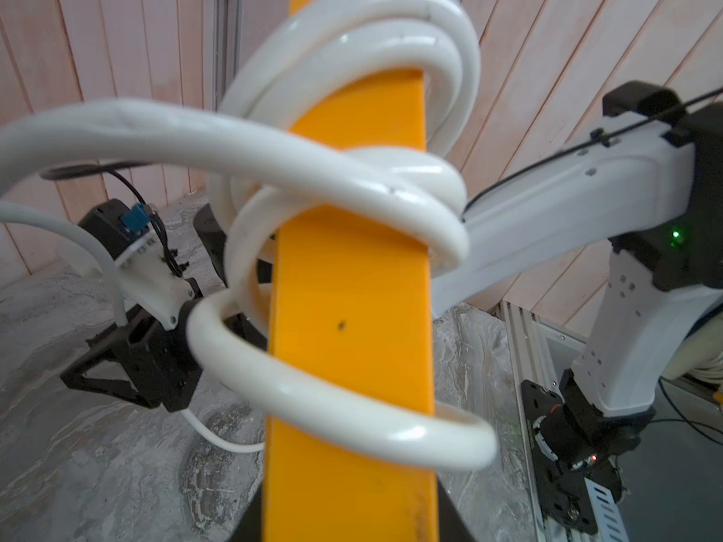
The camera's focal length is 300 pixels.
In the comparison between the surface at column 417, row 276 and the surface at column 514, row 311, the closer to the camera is the surface at column 417, row 276.
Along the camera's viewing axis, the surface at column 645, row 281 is 26.2 centimetres out.
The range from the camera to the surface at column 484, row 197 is 23.2 centimetres.
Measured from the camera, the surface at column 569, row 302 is 67.5 centimetres away.
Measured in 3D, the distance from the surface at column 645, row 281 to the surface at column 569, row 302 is 46.8 centimetres.
